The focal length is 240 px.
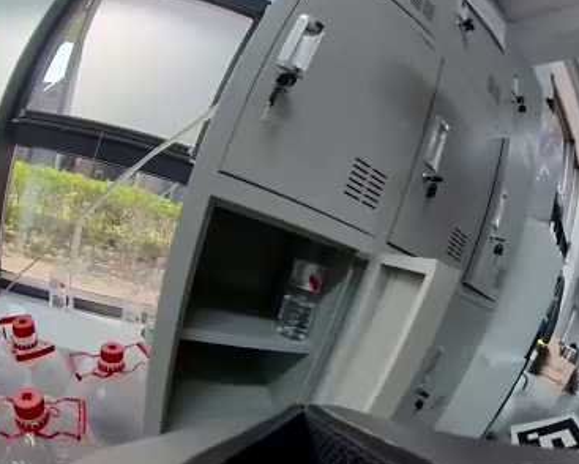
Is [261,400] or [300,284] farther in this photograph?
[261,400]

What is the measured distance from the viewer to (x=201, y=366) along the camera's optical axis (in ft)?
1.811

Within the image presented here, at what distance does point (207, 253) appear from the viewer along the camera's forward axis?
66.9cm

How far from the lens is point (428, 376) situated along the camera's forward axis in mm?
499

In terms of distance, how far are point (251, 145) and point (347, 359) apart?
1.137 ft

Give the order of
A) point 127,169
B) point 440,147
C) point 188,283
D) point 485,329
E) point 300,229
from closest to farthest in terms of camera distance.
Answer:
point 188,283, point 300,229, point 440,147, point 485,329, point 127,169

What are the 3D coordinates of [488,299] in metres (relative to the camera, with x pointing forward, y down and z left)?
(0.564, 0.172, -0.602)

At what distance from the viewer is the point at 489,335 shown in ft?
1.943

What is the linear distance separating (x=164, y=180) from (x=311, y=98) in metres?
0.782

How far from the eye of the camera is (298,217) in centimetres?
33.6

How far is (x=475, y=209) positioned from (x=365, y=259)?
0.347 m

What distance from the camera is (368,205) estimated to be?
1.231 feet

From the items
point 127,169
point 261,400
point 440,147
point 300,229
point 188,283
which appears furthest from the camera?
point 127,169

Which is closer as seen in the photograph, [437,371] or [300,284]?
[300,284]

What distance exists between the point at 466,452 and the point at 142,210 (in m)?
1.074

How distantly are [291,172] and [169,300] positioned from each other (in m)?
0.232

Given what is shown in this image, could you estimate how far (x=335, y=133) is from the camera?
34.4 centimetres

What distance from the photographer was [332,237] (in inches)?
14.10

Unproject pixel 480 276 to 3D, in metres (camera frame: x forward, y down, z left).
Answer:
(0.509, 0.094, -0.499)

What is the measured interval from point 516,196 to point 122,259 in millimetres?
1416

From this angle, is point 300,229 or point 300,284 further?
point 300,284

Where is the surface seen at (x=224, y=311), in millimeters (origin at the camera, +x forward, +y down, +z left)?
(470, 163, 138)

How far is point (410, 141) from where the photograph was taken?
0.395 m
